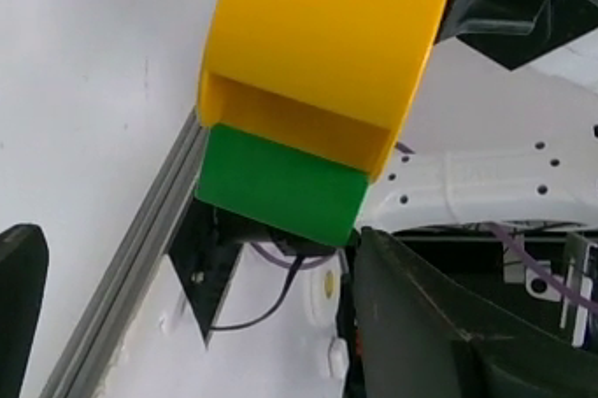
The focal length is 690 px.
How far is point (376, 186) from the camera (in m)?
0.55
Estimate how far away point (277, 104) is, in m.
0.11
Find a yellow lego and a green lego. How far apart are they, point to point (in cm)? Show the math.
Yellow lego: pixel (330, 7), depth ~ 10.0 cm
Green lego: pixel (272, 183), depth ~ 12.2 cm
Gap across the image ~ 2.7 cm
Depth gap = 12.2 - 10.0 = 2.2 cm
Distance = sqrt(gap across the image**2 + depth gap**2) = sqrt(2.7**2 + 2.2**2) = 3.5 cm
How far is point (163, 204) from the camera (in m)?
0.58
